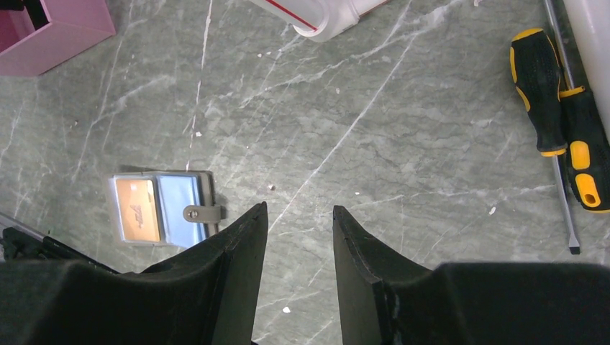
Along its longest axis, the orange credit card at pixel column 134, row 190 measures 3.4 inches.
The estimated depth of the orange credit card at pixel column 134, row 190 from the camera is 16.0 inches.
